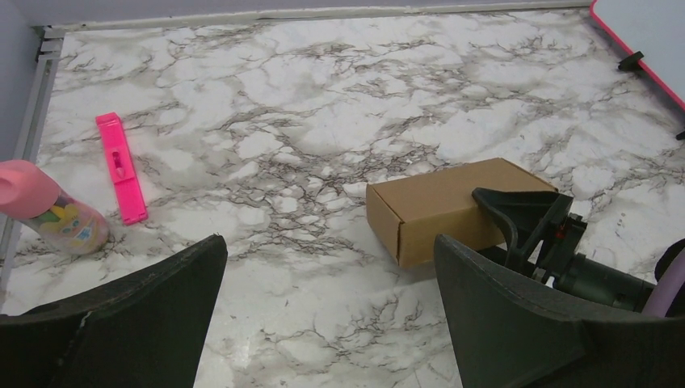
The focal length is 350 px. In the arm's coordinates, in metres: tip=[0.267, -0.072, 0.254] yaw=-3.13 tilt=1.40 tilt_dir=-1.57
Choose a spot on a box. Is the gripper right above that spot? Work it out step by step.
Box: pixel (422, 206)
Going straight down, the gripper lands at: (317, 335)
Error right in the image ≈ 0.097 m
Error up in the image ≈ 0.107 m
Image right, in the arm's axes = (cos(yaw), sin(yaw)) = (cos(-3.13), sin(-3.13)) = (-1.000, -0.012)
Image up, in the arm's axes = (-sin(yaw), cos(yaw)) = (0.012, -1.000)
Move = error right · image right + error up · image up = 0.097 · (-1.000, -0.012) + 0.107 · (0.012, -1.000) = (-0.096, -0.108) m
Target = tip + move = (0.267, -0.072) + (-0.096, -0.108) = (0.171, -0.180) m
Length of the move = √((-0.096)² + (-0.108)²) = 0.144 m
Lined up (within 0.02 m)? 0.144 ≥ 0.02, so no
